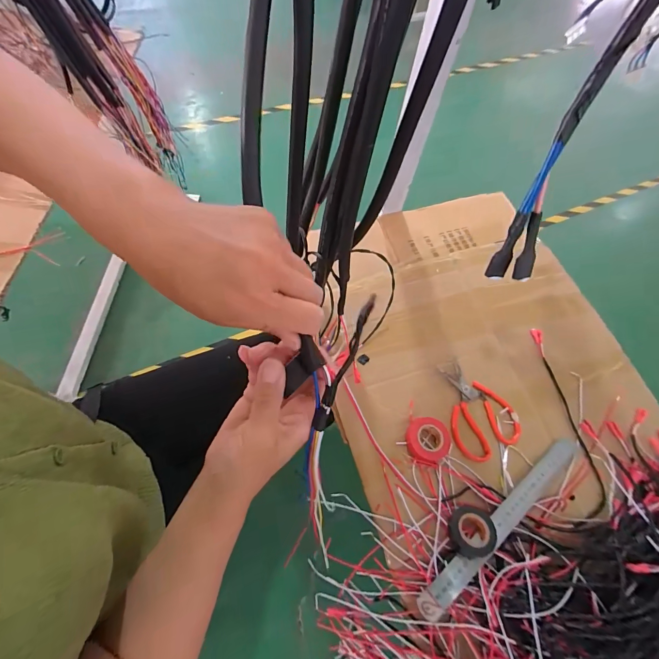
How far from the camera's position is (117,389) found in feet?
1.848

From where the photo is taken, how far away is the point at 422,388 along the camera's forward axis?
514 mm

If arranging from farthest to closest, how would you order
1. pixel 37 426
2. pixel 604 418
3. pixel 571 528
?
pixel 604 418 → pixel 571 528 → pixel 37 426

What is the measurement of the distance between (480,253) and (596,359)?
263mm

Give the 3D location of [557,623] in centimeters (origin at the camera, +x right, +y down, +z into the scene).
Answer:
(26.1, 33.7, 38.0)

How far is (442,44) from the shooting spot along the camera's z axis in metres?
0.236

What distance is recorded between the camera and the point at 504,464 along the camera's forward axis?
480 millimetres

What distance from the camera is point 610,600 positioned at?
0.417m

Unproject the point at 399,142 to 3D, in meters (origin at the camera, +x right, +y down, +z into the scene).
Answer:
(0.063, -0.170, 0.302)

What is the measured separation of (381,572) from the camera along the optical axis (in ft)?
1.358

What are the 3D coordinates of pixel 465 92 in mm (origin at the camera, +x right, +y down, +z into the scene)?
(764, -1333, 1868)

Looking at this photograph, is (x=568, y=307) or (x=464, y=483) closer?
(x=464, y=483)

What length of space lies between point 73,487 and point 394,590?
37.2 cm

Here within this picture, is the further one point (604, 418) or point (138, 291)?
point (138, 291)

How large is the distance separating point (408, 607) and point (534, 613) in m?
0.141

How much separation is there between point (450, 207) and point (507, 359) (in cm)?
33.3

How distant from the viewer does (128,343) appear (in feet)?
3.807

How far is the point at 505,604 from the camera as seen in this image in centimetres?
38.3

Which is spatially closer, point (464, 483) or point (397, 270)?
point (464, 483)

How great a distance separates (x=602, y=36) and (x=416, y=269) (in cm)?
240.5

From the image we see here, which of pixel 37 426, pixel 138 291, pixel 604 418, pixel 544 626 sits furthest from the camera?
pixel 138 291

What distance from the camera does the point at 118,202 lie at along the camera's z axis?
0.197 metres
